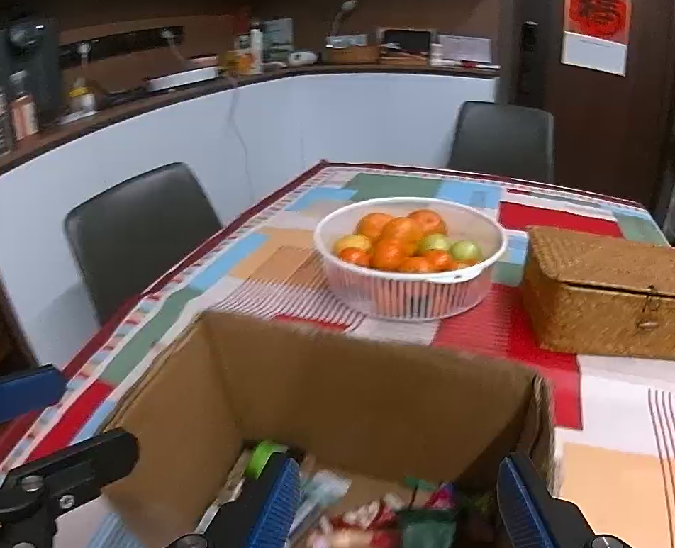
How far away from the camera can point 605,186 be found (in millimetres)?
2047

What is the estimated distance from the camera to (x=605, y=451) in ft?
1.061

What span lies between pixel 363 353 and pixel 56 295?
1033 mm

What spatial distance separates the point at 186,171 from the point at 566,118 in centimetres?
191.0

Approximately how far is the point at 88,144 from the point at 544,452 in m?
1.210

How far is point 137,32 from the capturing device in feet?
4.805

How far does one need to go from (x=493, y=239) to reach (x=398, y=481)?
1.259 feet

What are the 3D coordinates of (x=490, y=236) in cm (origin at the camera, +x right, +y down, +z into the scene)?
(21.5, -5.8, 59.8)

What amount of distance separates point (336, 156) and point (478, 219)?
60.59 inches

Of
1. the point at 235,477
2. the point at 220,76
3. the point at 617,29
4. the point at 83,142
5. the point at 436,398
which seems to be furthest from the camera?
the point at 617,29

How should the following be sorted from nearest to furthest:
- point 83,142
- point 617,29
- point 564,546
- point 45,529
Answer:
point 564,546, point 45,529, point 83,142, point 617,29

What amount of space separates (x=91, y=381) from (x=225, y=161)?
1231mm

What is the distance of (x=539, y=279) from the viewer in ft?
1.562

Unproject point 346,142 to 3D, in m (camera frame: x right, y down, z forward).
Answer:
(0.029, -0.630, 2.023)

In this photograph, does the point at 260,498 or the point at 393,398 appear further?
the point at 393,398

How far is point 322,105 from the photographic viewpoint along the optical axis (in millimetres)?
1980

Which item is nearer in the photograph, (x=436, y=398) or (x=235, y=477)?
(x=436, y=398)

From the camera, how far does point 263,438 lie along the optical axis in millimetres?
351

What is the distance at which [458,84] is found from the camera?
171.4 centimetres

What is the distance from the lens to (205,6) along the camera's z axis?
1.785 metres

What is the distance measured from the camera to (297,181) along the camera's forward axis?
1072 mm

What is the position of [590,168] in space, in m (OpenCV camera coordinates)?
(1.335, -0.625, 2.041)

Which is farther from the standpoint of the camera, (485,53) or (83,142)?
(485,53)
